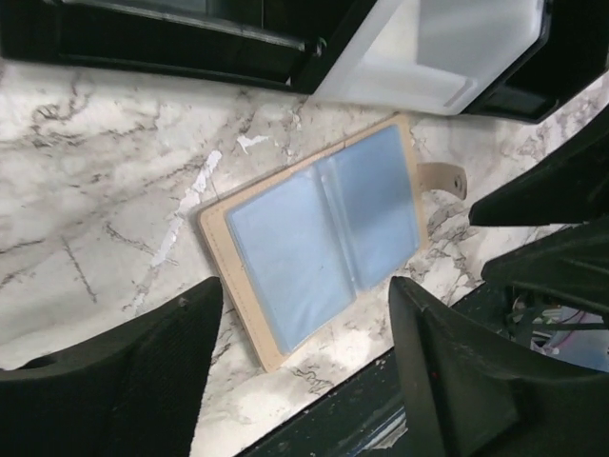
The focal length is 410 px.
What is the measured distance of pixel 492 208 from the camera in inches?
9.15

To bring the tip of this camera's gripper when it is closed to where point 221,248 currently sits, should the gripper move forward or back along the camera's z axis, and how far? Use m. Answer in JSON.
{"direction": "forward", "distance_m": 0.060}

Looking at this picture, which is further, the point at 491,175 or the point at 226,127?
the point at 491,175

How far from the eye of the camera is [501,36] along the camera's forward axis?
22.5 cm

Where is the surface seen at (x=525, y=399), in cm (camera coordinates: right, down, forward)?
(2.8, 2.1, 5.0)

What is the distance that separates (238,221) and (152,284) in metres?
0.051

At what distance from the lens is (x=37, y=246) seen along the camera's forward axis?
168 mm

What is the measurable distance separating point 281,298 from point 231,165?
0.079m

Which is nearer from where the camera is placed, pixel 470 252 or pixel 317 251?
pixel 317 251

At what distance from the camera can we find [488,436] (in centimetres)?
6.1

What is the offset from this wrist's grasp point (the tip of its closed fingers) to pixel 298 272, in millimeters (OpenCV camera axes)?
(-4, 5, 91)

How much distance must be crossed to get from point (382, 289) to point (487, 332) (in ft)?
0.696

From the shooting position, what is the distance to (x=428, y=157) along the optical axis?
12.12 inches

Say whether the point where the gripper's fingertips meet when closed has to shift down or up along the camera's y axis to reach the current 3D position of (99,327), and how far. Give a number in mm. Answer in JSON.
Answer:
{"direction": "down", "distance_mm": 24}

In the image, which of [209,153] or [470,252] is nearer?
[209,153]

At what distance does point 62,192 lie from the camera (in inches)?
6.70

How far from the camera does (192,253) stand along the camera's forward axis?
0.208 metres

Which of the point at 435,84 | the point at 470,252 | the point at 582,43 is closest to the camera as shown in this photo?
the point at 435,84

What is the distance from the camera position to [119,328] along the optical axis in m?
0.096

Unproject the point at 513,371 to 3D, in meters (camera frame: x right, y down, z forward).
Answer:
(0.033, 0.023, 0.063)

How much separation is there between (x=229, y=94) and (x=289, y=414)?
19.7cm

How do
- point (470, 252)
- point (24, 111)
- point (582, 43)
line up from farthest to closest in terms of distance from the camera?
1. point (470, 252)
2. point (582, 43)
3. point (24, 111)

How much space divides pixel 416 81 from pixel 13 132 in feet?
0.614

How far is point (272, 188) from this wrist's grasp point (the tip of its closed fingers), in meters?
0.087

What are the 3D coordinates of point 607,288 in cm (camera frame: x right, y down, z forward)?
(15.2, 3.0, 19.6)

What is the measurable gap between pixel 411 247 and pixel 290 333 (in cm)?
11.6

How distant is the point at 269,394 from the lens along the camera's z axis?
25.2cm
